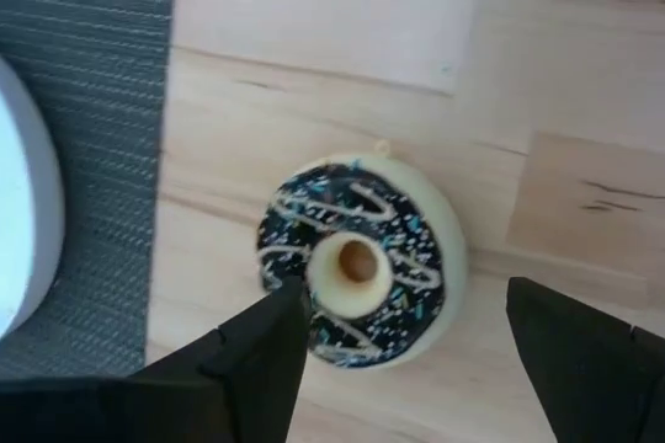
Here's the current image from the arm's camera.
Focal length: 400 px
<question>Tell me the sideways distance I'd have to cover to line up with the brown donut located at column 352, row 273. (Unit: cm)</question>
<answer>left by 1.8 centimetres</answer>
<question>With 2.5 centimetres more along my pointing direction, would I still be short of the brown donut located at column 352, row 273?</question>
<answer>yes</answer>
